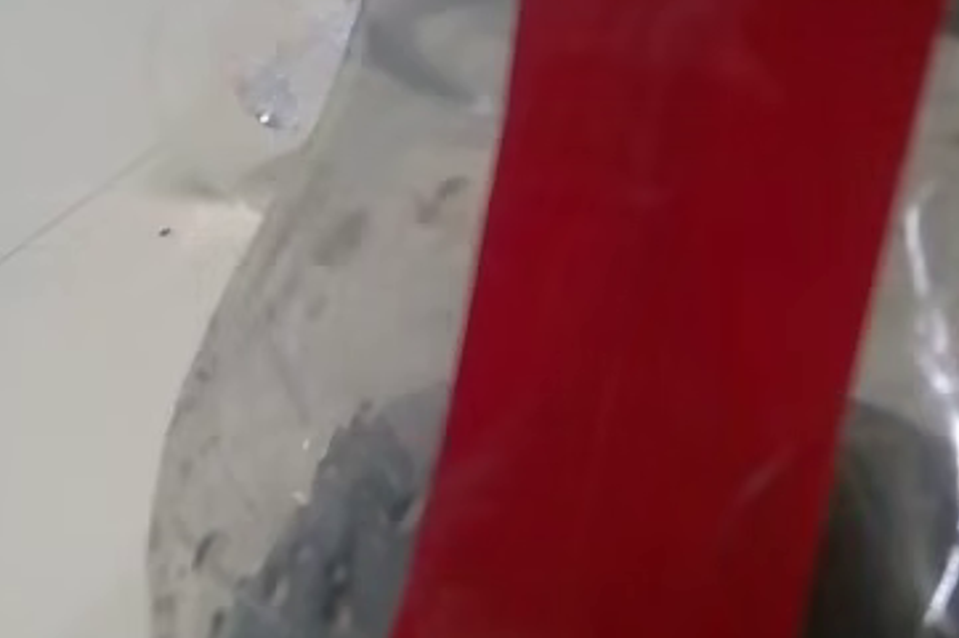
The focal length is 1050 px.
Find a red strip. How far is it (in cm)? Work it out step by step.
Location: (729, 22)
Opposite edges: (455, 388), (830, 461)
Size in pixels = sqrt((830 - 455)^2 + (461 - 388)^2) = 382 px
Actual size ≈ 3.5 cm
Distance = focal length * actual size / size in pixels = 1050 * 3.5 / 382 = 9.6 cm
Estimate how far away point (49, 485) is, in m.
0.24
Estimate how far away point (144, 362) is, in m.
0.28
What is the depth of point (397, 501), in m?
0.09
